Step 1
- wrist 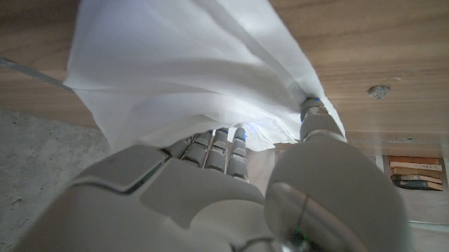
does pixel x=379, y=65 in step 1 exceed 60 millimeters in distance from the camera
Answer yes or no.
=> yes
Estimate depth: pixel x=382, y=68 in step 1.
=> The camera is 91 millimeters from pixel x=382, y=68 in step 1.
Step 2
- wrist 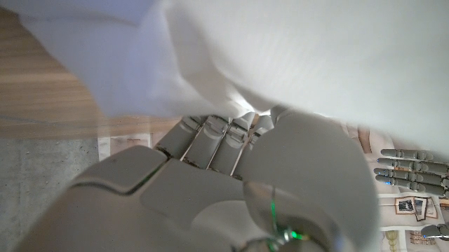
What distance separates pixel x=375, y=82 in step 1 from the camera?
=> It's about 106 millimeters away.
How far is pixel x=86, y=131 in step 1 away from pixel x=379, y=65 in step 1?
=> About 522 millimeters.
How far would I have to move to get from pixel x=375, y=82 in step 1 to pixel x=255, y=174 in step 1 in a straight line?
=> It comes to 521 millimeters.
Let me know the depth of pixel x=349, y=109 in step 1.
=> 154 millimeters, roughly.
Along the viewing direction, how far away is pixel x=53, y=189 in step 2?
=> Roughly 506 millimeters.
